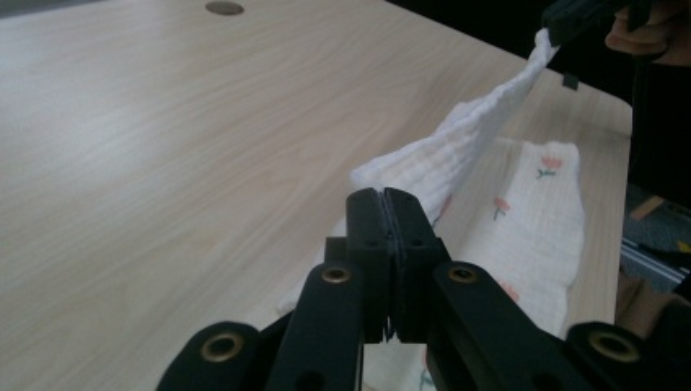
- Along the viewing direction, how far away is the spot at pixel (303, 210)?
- 256 mm
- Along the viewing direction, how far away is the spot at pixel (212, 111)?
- 317 mm
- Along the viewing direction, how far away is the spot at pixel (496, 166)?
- 332 mm
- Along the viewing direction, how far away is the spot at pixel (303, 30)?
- 465 mm
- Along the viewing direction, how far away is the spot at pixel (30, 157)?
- 248 mm
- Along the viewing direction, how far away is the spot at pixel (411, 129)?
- 350 mm
